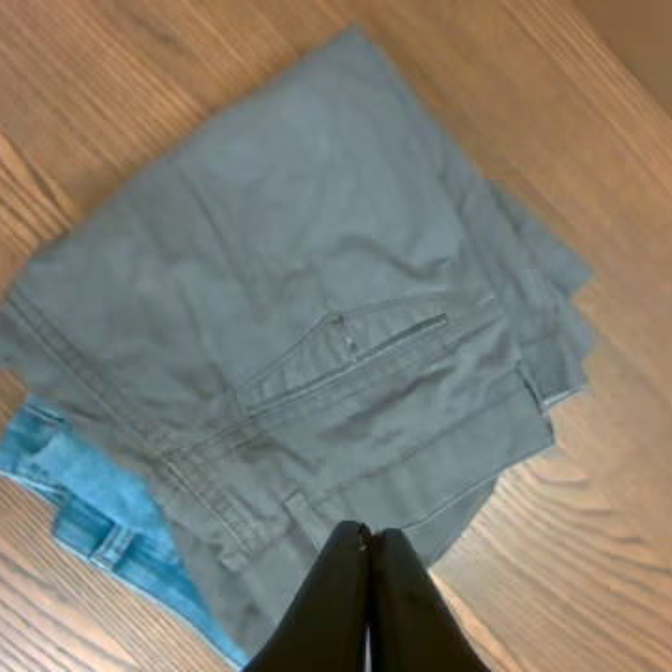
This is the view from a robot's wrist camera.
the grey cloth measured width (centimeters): 24.3
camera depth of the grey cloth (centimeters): 32.1
